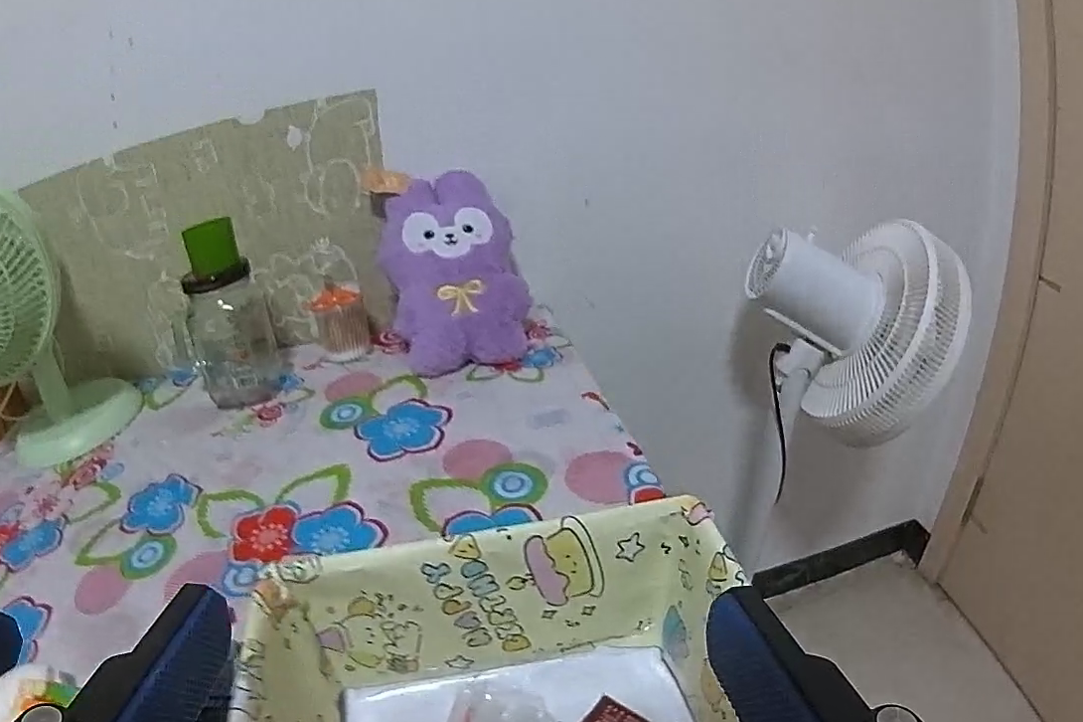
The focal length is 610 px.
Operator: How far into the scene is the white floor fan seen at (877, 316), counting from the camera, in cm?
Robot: The white floor fan seen at (877, 316) sits about 57.5 cm away.
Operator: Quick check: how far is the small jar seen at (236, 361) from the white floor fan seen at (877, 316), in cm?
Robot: ~69.5 cm
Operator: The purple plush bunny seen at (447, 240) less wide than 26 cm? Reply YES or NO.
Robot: YES
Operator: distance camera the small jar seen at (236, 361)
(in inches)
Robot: The depth is 22.5 in.
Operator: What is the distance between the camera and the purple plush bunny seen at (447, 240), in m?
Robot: About 0.590 m.
